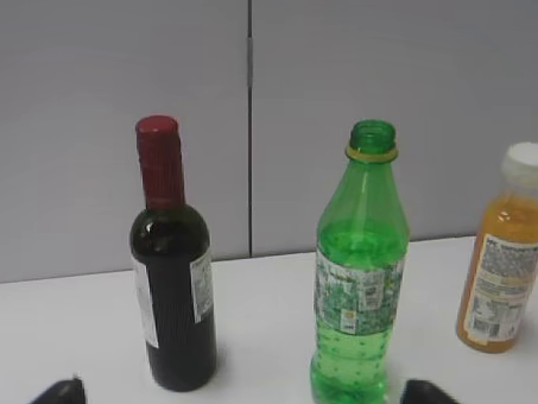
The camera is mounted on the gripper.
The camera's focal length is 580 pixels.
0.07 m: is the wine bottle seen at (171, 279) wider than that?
No
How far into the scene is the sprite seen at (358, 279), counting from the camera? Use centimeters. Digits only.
36.3
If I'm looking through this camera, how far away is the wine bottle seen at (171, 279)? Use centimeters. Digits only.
41.6
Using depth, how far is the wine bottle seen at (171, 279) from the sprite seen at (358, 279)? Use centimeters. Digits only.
13.2
